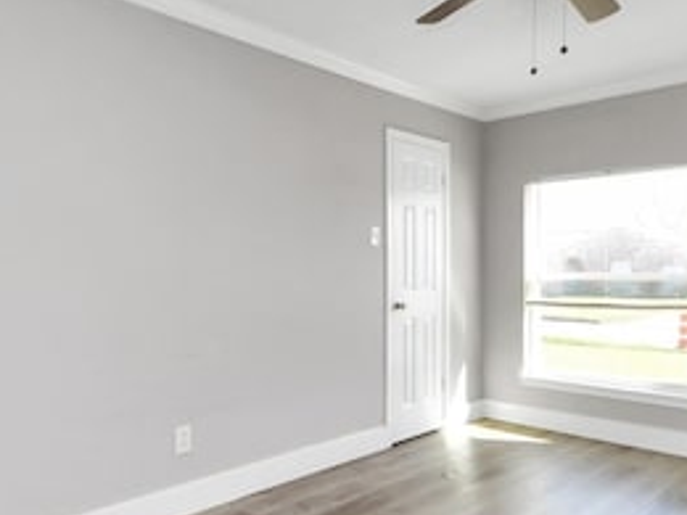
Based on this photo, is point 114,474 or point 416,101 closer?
point 114,474

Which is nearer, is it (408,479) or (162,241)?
(162,241)

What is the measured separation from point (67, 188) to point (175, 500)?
162 centimetres

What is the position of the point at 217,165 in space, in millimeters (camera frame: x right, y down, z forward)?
(-679, -492, 3508)

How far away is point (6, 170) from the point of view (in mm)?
2688

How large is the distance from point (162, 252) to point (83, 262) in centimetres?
42

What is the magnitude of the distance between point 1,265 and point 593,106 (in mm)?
4155

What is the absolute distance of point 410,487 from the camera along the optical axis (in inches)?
149

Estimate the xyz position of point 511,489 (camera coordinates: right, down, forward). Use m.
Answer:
(0.96, 1.34, 3.75)

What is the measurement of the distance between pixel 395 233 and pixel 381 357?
2.91 ft

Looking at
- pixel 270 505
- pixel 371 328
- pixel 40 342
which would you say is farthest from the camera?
pixel 371 328

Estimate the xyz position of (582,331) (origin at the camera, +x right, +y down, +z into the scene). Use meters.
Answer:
(1.84, 0.58, 5.08)

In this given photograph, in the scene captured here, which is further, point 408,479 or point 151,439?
point 408,479

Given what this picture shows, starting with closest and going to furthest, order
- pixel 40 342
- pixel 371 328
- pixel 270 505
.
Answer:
pixel 40 342 < pixel 270 505 < pixel 371 328

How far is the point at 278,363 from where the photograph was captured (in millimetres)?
3841

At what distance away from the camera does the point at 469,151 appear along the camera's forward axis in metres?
5.46

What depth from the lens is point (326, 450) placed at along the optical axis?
411 centimetres

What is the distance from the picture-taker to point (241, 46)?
3656mm

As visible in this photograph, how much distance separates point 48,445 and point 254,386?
3.89 ft

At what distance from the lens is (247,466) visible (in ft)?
11.9

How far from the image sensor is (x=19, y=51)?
2.75 meters

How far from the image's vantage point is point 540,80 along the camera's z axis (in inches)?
187

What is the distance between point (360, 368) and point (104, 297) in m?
1.93
